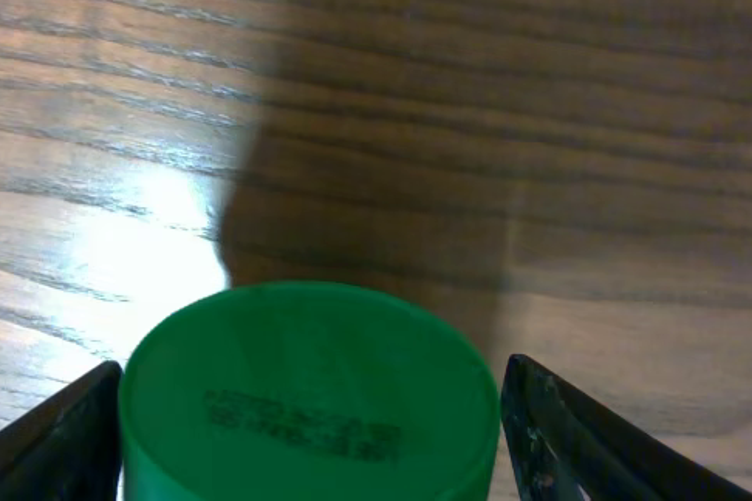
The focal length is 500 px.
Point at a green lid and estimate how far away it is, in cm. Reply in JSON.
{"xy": [308, 393], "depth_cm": 8.5}
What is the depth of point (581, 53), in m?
0.10
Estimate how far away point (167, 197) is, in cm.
11.9
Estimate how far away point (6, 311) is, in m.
0.13
